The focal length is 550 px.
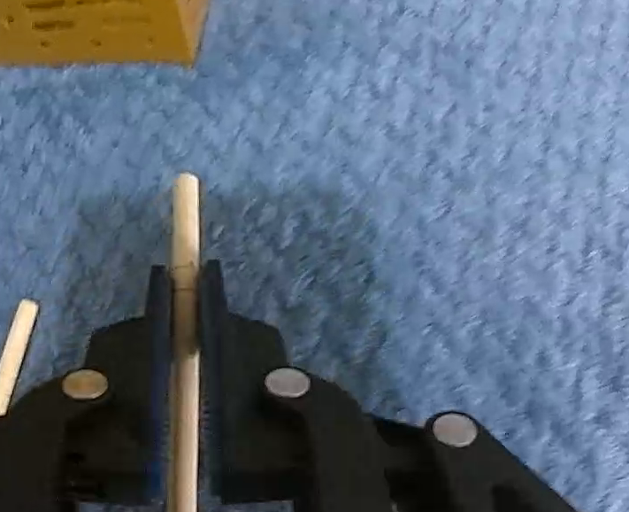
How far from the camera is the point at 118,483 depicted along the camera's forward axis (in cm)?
7.0

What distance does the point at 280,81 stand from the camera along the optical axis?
192mm

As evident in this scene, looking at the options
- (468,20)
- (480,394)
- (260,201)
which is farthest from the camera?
(468,20)

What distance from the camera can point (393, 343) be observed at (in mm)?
153

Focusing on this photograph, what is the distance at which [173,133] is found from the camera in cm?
18.2

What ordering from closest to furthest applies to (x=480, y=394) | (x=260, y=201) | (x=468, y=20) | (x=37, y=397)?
(x=37, y=397), (x=480, y=394), (x=260, y=201), (x=468, y=20)

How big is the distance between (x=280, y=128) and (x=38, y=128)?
9.2 centimetres

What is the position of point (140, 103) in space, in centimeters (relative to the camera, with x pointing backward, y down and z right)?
(-18.8, -5.6, -6.4)

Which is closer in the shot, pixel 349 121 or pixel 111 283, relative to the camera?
pixel 111 283

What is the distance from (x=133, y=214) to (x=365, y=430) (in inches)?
4.70

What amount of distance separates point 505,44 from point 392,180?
0.083 metres

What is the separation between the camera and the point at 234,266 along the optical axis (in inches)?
6.39

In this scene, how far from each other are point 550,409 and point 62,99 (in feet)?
0.665

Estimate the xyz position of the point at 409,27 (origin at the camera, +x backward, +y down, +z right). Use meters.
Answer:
(-0.205, -0.089, 0.041)

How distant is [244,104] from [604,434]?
16.5cm

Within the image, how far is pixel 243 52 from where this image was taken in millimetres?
198

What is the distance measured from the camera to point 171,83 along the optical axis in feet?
0.628

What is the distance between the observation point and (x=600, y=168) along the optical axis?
0.177 meters

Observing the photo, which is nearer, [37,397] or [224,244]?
[37,397]

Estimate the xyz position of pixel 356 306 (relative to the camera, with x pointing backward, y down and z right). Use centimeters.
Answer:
(-15.8, 1.5, 1.3)

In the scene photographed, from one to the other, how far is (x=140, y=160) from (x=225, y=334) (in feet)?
0.335

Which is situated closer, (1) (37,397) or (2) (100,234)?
(1) (37,397)

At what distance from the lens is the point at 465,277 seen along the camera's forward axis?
0.530 ft
